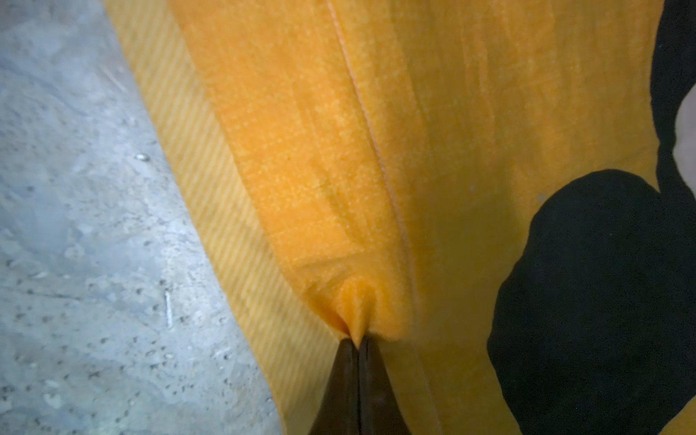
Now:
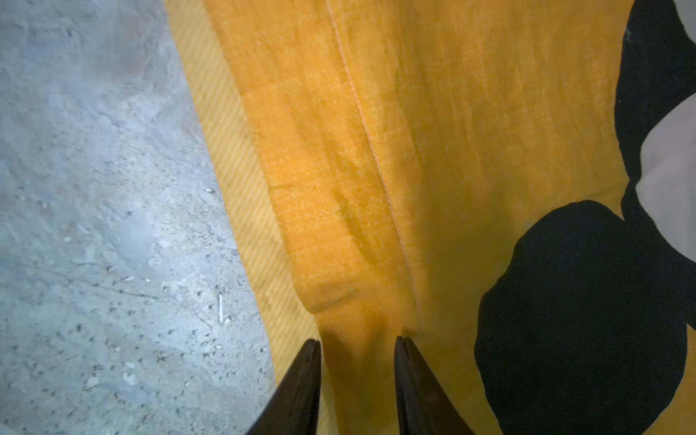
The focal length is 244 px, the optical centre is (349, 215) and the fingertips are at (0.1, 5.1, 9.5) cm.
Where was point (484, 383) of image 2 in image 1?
[501, 382]
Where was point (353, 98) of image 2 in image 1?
[333, 27]
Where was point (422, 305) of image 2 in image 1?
[421, 292]
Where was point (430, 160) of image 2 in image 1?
[435, 117]
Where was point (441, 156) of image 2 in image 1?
[449, 112]
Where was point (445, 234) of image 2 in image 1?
[451, 210]
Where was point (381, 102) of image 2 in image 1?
[372, 35]
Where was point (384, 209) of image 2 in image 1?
[377, 180]
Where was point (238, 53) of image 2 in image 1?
out of view
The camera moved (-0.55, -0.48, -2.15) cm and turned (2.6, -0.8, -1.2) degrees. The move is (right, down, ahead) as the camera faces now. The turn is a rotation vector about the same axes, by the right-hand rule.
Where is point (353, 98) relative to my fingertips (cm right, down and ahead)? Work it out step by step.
Match in image 1: (333, 27)
Lens distortion: small
Corrected for the turn = (333, 27) rotated by (-2.6, 0.8, 1.2) degrees = (341, 44)
Shift in y = 44 - 98 = -54 px
Pixels from centre = 44 - 215 = -171 px
Depth = (focal length × move down - pixels from centre × move ahead) / shift = (244 × (-0.48) - (-171) × (-2.15)) / (-54) = (-117.12 - 367.65) / (-54) = -484.77 / (-54) = 9.0 cm
Right of the camera ≈ 0.1 cm
Down from the camera ≈ -4.0 cm
From the fingertips = (right, down, depth) - fingertips = (0.1, -4.0, 9.0) - (0.1, 5.1, 9.5) = (0.0, -9.1, -0.5) cm
Is that point where the fingertips would close? no
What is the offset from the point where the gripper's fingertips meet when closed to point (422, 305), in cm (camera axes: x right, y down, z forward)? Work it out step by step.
Match in image 1: (421, 292)
Lens distortion: small
Corrected for the turn = (421, 292) rotated by (-2.6, 0.8, 1.2) degrees = (424, 306)
Shift in x = 424 - 422 = 2 px, too small to triangulate
Depth ≈ 10.2 cm
Right of the camera ≈ 3.0 cm
Down from the camera ≈ 3.5 cm
From the fingertips = (right, down, depth) - fingertips = (3.0, 3.5, 10.2) - (0.1, 5.1, 9.5) = (2.9, -1.6, 0.7) cm
Is that point where the fingertips would close? maybe
